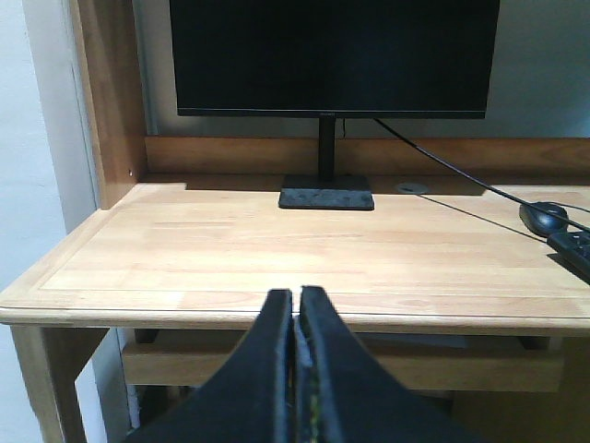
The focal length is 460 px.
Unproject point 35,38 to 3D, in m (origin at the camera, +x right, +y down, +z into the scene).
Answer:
(-0.399, -0.257, 0.706)

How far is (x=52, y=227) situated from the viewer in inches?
32.07

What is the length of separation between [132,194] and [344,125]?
0.457m

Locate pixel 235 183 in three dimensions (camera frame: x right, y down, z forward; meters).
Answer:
(-0.126, -0.048, 0.952)

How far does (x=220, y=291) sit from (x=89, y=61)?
1.396ft

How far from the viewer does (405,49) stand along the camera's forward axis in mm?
767

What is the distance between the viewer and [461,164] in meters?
1.008

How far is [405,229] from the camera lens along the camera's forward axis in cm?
73.9

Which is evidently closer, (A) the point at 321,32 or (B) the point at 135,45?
(A) the point at 321,32

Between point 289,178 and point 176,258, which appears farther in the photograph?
point 289,178

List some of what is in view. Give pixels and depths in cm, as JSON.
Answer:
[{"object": "mouse", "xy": [544, 217], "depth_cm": 71.8}, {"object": "monitor", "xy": [332, 55], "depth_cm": 77.6}]

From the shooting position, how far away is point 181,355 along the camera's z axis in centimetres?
55.4

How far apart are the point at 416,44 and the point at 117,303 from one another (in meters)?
0.601

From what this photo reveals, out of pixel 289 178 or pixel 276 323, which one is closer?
pixel 276 323

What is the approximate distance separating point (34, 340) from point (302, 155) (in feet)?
2.008

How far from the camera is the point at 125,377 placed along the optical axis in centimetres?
59.2

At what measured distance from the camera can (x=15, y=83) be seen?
2.353 feet

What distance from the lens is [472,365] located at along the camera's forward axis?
21.69 inches
